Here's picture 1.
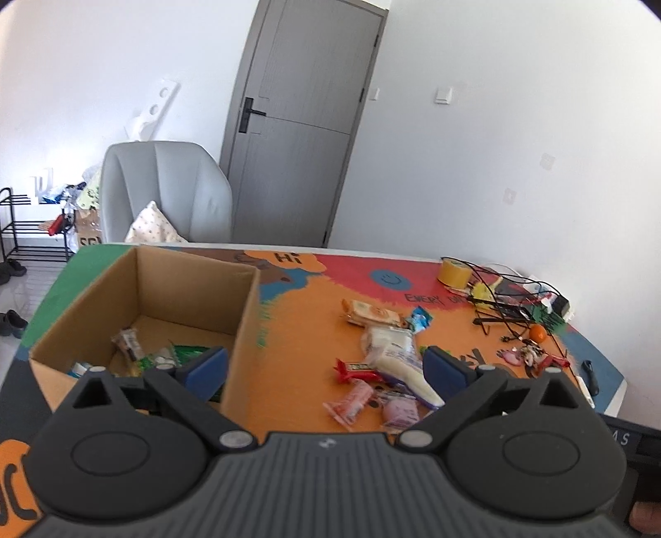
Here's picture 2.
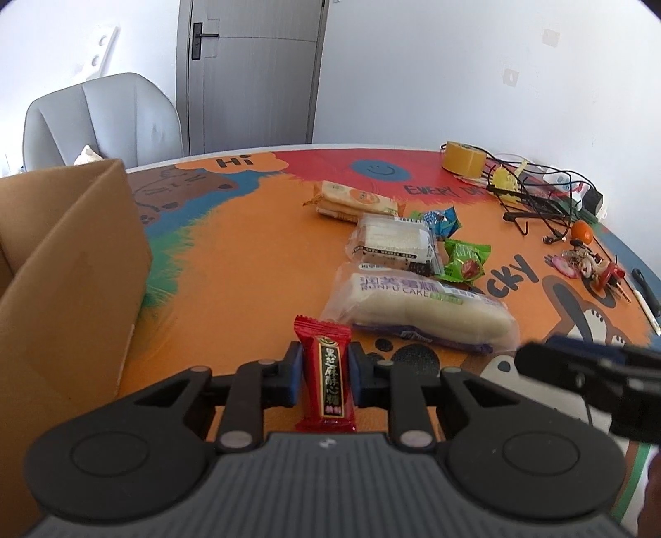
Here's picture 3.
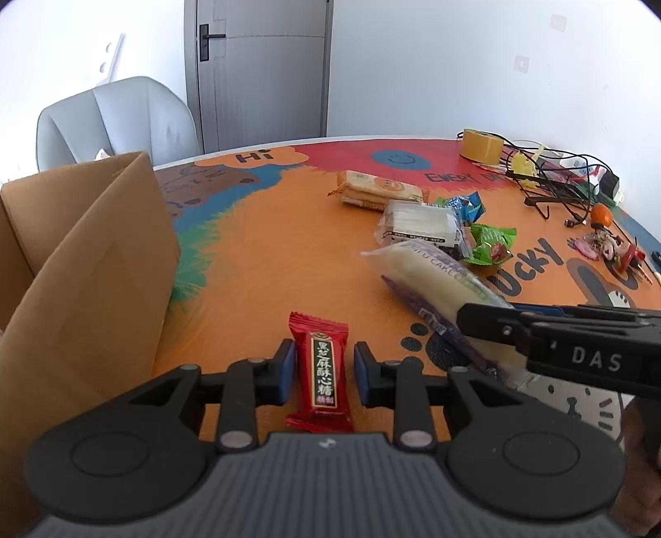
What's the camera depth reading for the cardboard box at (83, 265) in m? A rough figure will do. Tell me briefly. About 0.09m from the camera.
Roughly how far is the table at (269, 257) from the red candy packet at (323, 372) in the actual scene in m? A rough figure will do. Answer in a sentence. That's roughly 0.13m.
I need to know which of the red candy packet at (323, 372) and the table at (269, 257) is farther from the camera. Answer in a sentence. I'd go with the table.
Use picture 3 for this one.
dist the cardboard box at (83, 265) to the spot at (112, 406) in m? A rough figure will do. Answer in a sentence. I get 0.05m.
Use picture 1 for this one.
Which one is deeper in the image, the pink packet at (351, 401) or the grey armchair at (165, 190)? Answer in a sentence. The grey armchair is further away.
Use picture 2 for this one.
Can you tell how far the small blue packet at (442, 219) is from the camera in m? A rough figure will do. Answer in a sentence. That's 0.28m.
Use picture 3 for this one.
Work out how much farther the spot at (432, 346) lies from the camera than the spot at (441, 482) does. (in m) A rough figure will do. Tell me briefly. Close to 0.13m.
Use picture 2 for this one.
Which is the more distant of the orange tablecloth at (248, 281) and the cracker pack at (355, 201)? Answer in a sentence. The cracker pack is the more distant one.
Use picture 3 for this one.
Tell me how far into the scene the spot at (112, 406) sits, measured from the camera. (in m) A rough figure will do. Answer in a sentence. The camera is 0.06m from the spot at (112, 406).
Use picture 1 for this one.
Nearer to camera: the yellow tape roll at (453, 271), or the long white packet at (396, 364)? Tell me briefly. Going with the long white packet.
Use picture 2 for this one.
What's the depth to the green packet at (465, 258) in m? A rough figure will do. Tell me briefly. 0.24m from the camera.
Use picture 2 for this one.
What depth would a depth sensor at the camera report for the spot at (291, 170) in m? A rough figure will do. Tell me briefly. 0.40m, roughly.
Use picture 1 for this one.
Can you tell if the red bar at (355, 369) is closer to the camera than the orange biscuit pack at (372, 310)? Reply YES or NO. YES
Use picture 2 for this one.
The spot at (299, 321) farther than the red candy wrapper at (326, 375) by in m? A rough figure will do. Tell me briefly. Roughly 0.03m farther from the camera.
